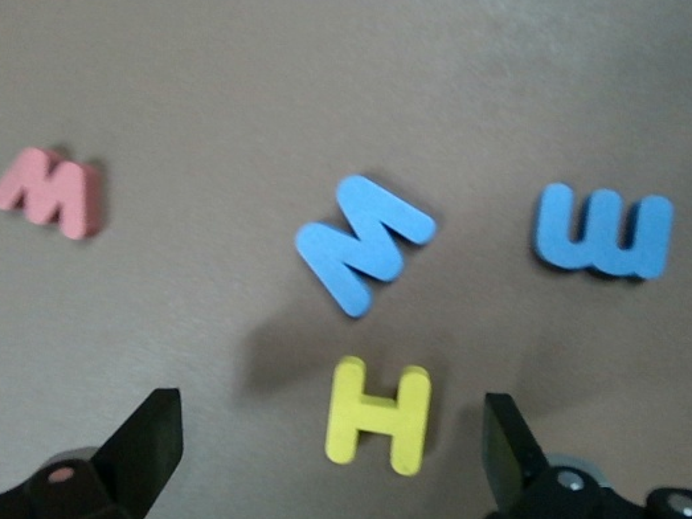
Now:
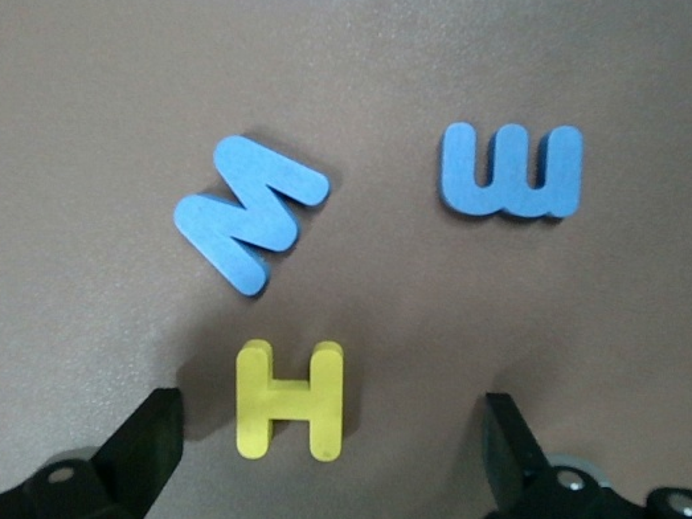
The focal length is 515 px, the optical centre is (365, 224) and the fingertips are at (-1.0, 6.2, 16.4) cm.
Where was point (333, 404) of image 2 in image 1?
[416, 423]
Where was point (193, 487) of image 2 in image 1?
[278, 484]
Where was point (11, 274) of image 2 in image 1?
[147, 274]
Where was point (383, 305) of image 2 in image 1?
[469, 339]
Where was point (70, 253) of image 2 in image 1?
[200, 261]
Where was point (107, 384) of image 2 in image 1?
[216, 379]
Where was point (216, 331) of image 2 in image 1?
[318, 345]
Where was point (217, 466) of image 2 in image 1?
[303, 466]
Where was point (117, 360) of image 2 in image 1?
[227, 359]
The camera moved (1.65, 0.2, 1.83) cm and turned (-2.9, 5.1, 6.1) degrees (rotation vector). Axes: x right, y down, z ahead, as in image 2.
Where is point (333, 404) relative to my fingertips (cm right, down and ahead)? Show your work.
Match in image 1: (416, 423)
Lens distortion: small
With the camera's turn undone = (416, 423) rotated by (2.9, -5.1, -6.1) degrees = (389, 389)
Shift in x = 389 − 333 = 56 px
Pixels from centre = 389 − 365 = 24 px
Depth = (focal length × move right − pixels from centre × move ahead) / shift = (515 × 1.65 − 24 × 1.83) / 56 = (849.75 − 43.92) / 56 = 805.83 / 56 = 14.4 cm
Right of the camera = (x − centre x) × depth / focal length = (333 − 365) × 14.4 / 515 = -0.9 cm
Down from the camera = (y − centre y) × depth / focal length = (404 − 224) × 14.4 / 515 = 5.0 cm
Offset = (right, down, depth) − fingertips = (-0.9, 5.0, 14.4) − (-1.0, 6.2, 16.4) = (0.1, -1.2, -2.0) cm
Would the fingertips close on that exact spot? maybe
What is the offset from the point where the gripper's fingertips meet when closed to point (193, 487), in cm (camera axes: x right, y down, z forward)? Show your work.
Match in image 1: (278, 484)
Lens distortion: small
With the camera's turn undone = (278, 484) rotated by (2.9, -5.1, -6.1) degrees = (260, 466)
Shift in x = 260 − 193 = 67 px
Pixels from centre = 260 − 365 = -105 px
Depth = (focal length × move right − pixels from centre × move ahead) / shift = (515 × 1.65 − (-105) × 1.83) / 67 = (849.75 − (-192.15)) / 67 = 1041.9 / 67 = 15.6 cm
Right of the camera = (x − centre x) × depth / focal length = (193 − 365) × 15.6 / 515 = -5.2 cm
Down from the camera = (y − centre y) × depth / focal length = (487 − 224) × 15.6 / 515 = 8.0 cm
Offset = (right, down, depth) − fingertips = (-5.2, 8.0, 15.6) − (-1.0, 6.2, 16.4) = (-4.2, 1.8, -0.8) cm
Would the fingertips close on that exact spot? maybe
